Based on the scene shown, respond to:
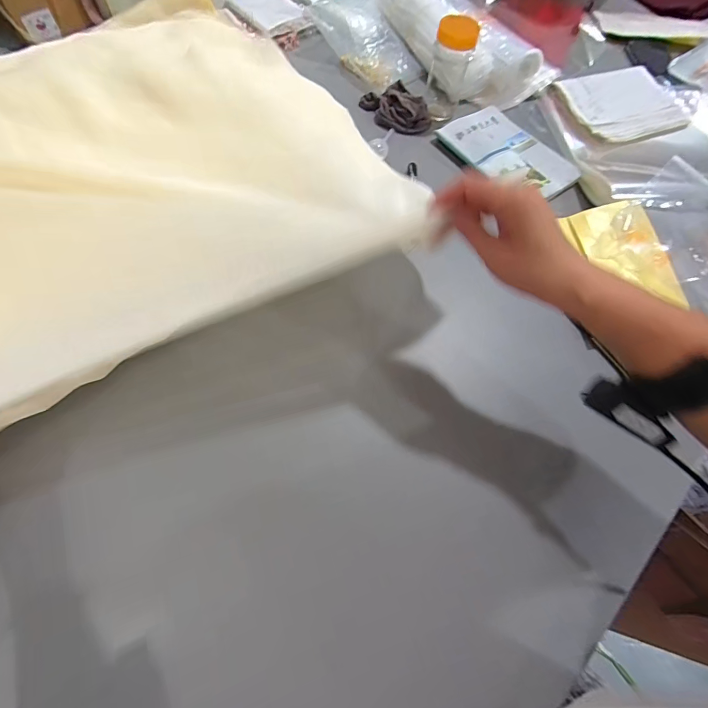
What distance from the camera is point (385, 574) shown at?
15.63 inches

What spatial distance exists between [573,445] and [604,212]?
1.079 feet

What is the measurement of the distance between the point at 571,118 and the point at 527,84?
0.366ft

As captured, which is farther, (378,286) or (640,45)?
(640,45)

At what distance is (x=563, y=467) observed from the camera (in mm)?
415

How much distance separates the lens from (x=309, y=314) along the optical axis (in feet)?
1.495

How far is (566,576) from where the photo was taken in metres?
0.368

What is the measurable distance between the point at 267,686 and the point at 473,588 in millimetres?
214

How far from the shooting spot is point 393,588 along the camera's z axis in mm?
391

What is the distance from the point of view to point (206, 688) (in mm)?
327

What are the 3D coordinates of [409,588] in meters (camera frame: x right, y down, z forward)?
(0.058, 0.247, 0.389)

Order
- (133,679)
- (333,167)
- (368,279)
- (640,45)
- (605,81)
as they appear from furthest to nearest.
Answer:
(640,45), (605,81), (368,279), (333,167), (133,679)

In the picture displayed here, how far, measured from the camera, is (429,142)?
0.604 m

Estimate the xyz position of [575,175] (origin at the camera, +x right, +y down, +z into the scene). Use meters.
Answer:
(0.344, -0.276, 0.575)

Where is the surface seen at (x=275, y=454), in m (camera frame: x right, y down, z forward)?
(-0.091, 0.117, 0.432)

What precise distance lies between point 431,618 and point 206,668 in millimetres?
216

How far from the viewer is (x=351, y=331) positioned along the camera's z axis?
461 millimetres

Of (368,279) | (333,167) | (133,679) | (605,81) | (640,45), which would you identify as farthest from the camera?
(640,45)

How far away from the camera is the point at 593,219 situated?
0.526 metres

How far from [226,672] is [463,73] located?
833mm

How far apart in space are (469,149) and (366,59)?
26.1 centimetres

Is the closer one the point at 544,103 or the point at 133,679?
the point at 133,679

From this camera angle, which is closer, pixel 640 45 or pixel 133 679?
pixel 133 679
